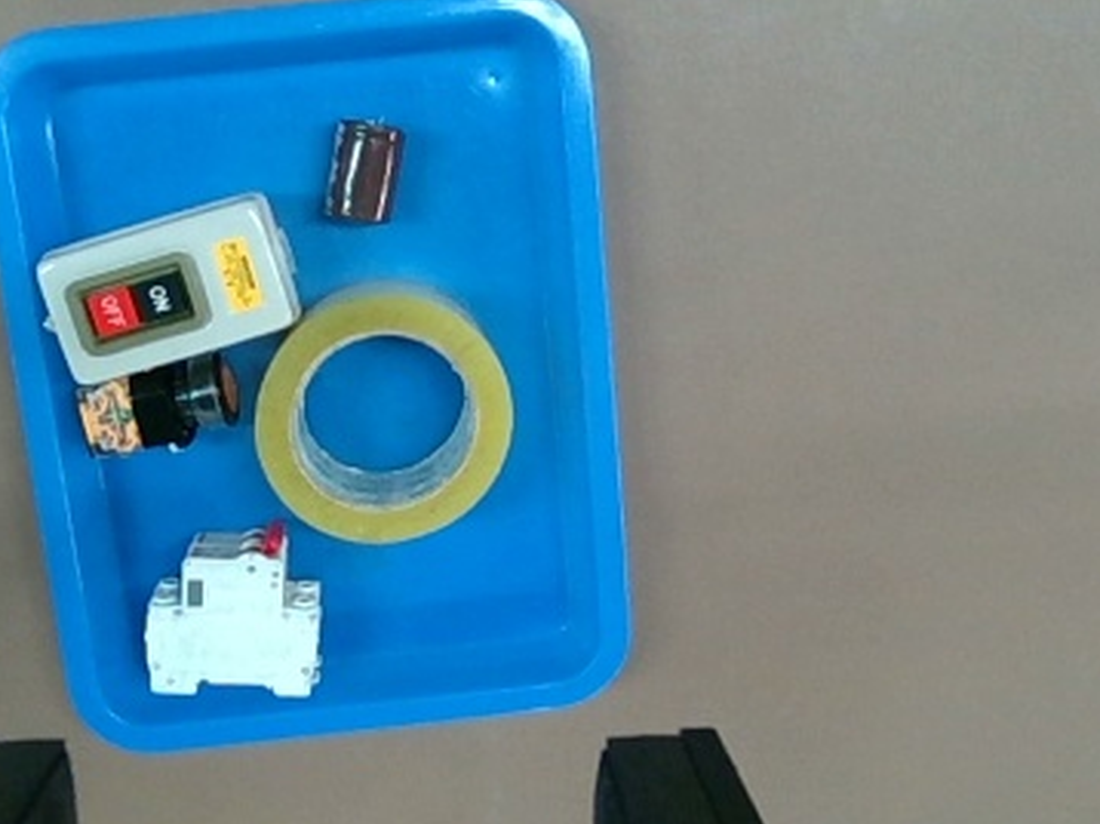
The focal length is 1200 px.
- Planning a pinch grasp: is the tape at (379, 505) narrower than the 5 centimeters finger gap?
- Nope.
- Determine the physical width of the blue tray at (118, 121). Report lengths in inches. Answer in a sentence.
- The real-world width of the blue tray at (118, 121) is close to 10 inches.
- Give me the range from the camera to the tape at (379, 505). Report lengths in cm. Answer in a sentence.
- Seen from the camera, the tape at (379, 505) lies at a depth of 53 centimeters.
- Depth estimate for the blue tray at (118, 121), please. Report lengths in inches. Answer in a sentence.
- The distance between the lens and the blue tray at (118, 121) is 21 inches.
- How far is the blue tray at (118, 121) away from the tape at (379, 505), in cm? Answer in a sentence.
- distance from the blue tray at (118, 121) to the tape at (379, 505) is roughly 21 centimeters
